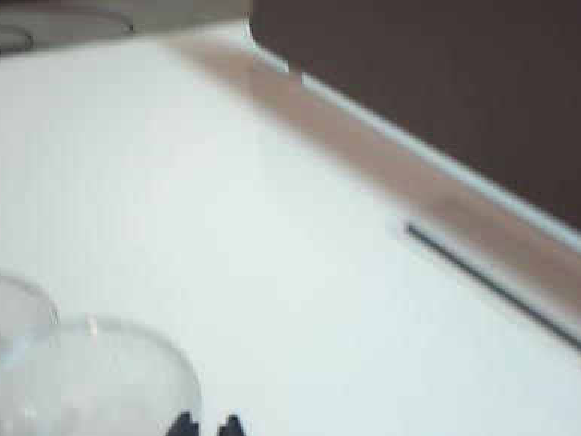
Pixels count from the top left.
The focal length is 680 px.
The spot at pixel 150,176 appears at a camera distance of 69.3 cm.
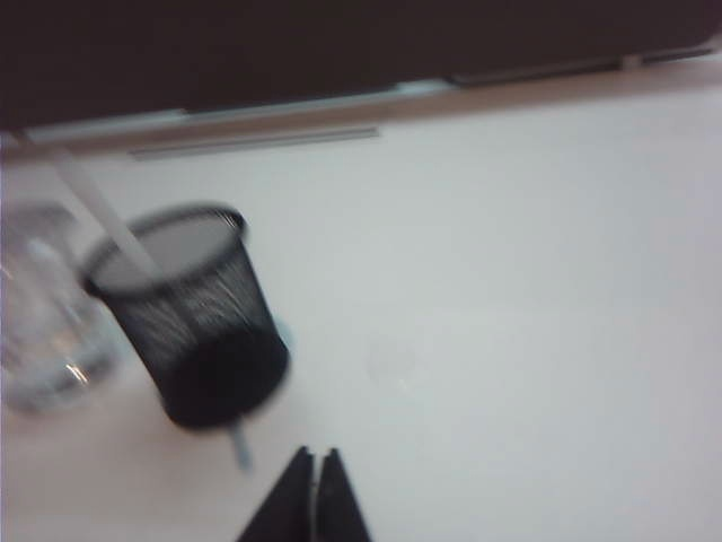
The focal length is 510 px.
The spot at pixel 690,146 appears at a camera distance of 47.4 cm.
